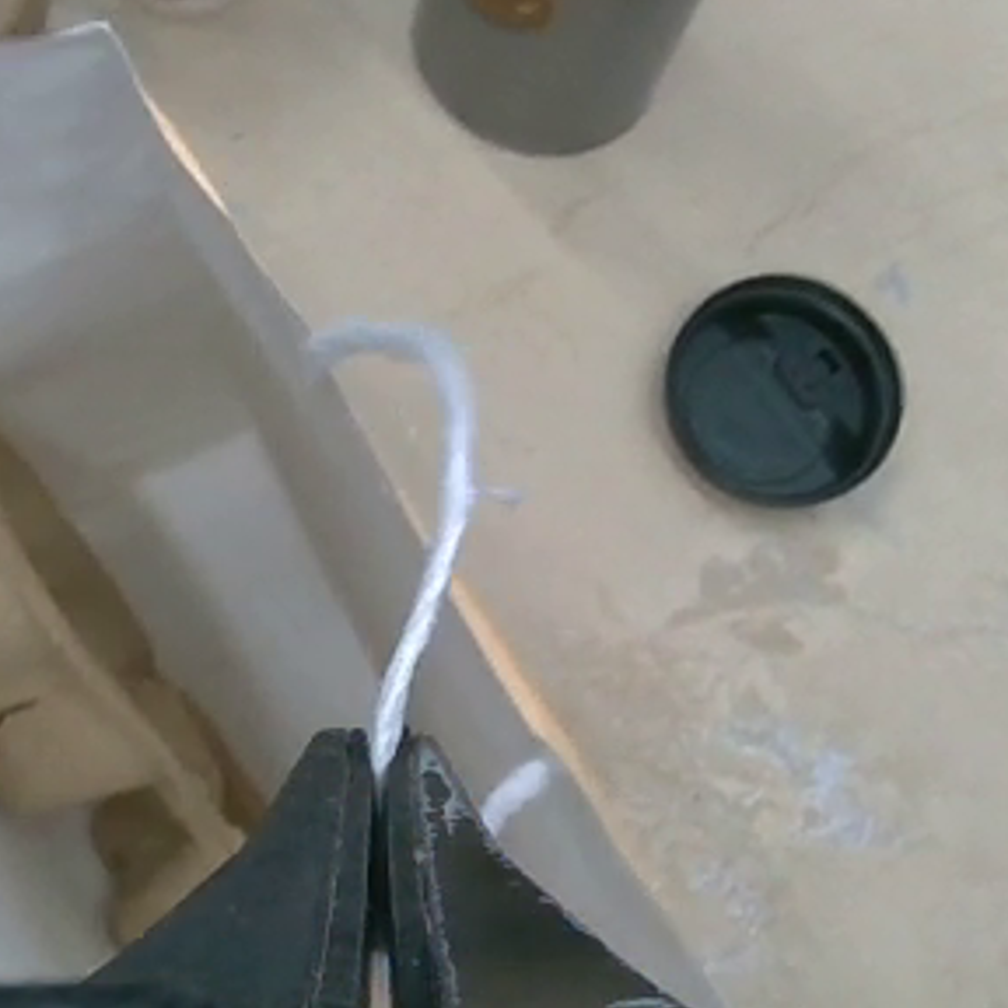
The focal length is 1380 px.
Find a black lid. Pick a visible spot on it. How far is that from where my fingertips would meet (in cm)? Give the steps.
Where the fingertips would meet: at (382, 761), depth ≈ 14.9 cm
Black lid: at (782, 390), depth ≈ 53.8 cm
Forward = object depth - fingertip depth = 53.8 - 14.9 = 38.9 cm
Right of the fingertips ≈ 15.3 cm
Down from the fingertips ≈ -9.8 cm
Distance = sqrt(forward^2 + right^2 + down^2) = sqrt(38.9^2 + 15.3^2 + (-9.8)^2) = 42.9 cm
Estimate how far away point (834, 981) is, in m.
0.491
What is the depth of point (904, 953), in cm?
49.7
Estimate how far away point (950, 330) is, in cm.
56.5
